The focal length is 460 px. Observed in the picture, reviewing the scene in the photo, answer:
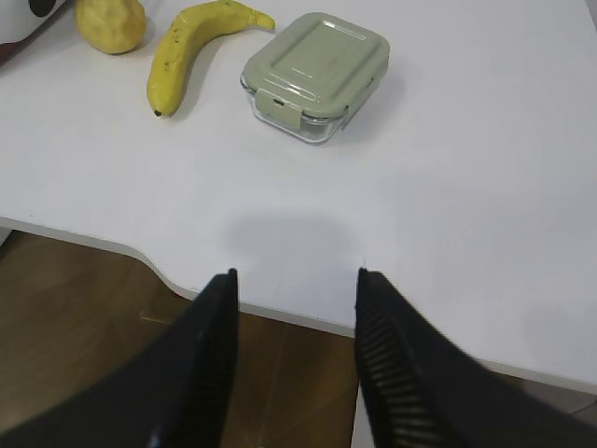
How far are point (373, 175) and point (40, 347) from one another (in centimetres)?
90.0

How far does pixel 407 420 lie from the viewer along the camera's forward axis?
0.077m

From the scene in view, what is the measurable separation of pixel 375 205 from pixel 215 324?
12.42 inches

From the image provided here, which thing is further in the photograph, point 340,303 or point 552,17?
point 552,17

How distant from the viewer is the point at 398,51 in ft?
1.747

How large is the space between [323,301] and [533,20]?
495 millimetres

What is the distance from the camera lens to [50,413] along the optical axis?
6.3 centimetres

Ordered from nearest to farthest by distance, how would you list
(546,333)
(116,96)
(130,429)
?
(130,429), (546,333), (116,96)

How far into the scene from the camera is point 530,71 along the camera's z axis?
20.83 inches

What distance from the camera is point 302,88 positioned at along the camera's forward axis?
38.9cm

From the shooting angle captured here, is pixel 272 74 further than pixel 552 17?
No

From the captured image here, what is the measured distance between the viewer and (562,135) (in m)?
0.467

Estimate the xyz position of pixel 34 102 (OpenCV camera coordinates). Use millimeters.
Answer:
(-253, -99, 438)

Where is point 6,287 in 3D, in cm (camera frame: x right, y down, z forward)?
(-66.1, 18.3, 103.9)

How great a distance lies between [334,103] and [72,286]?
35.46 inches

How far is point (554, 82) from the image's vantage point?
1.704ft

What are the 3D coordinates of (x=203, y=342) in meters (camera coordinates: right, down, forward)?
(-0.018, 0.025, 0.084)

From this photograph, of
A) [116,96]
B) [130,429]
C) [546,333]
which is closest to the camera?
[130,429]

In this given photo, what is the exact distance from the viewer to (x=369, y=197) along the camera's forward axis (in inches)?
15.77

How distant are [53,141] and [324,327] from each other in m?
0.288

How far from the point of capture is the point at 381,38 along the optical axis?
1.453ft

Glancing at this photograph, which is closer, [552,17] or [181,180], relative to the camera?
[181,180]
